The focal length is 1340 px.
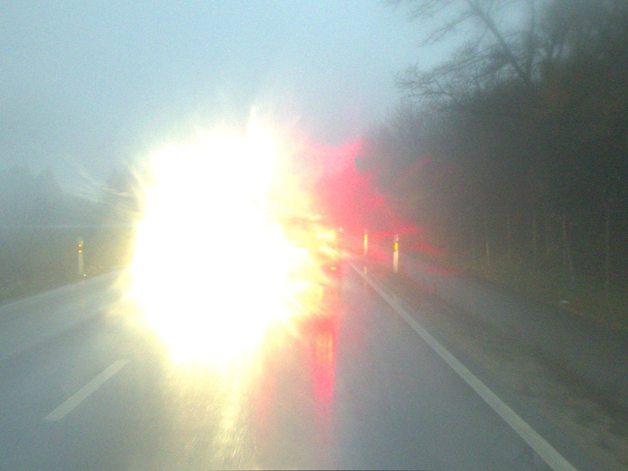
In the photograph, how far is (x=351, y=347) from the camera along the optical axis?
23.9 meters

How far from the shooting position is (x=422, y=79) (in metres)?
40.8

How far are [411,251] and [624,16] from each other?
12.4 metres

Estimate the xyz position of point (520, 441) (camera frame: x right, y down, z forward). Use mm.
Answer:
(1471, 1455, 9580)

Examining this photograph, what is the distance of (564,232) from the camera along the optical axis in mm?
41572

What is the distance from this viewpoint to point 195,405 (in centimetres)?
1056

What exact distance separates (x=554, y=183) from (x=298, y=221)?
19.0m

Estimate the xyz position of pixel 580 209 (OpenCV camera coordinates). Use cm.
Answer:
(709, -69, 3573)

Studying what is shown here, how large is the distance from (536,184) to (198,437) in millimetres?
37764

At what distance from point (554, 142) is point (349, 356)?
13.4 metres

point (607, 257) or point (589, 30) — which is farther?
point (607, 257)

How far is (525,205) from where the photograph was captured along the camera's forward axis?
150 ft

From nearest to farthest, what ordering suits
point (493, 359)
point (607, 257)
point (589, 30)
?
point (493, 359), point (589, 30), point (607, 257)

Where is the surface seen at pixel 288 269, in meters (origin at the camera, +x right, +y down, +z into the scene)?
(-0.45, 0.59, 23.77)

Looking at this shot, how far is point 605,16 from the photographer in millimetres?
25790

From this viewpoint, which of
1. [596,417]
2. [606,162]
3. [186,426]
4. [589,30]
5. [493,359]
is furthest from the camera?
[606,162]

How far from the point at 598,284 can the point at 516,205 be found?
1331 cm

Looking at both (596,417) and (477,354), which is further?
(477,354)

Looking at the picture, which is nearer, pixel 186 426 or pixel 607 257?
pixel 186 426

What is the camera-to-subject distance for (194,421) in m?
9.81

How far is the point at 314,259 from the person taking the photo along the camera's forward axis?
78.2ft

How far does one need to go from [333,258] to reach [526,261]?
18.9 m

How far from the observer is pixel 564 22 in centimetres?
2607
